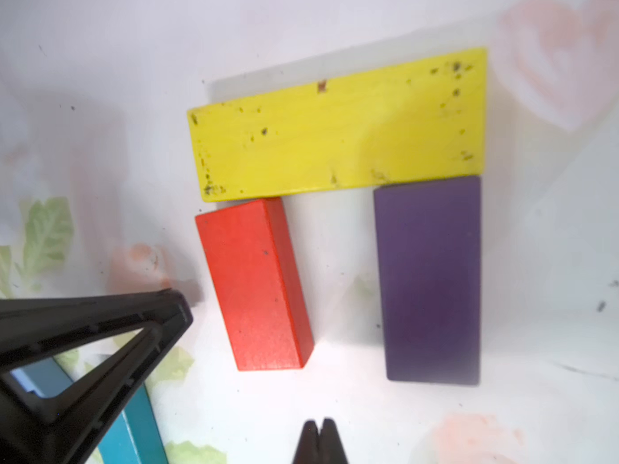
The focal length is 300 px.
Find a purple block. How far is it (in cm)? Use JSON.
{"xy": [430, 277], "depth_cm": 8.8}
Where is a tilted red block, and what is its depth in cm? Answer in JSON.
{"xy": [255, 286], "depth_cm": 10.6}
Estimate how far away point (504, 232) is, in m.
0.092
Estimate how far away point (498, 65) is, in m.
0.082
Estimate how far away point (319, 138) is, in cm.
8.7
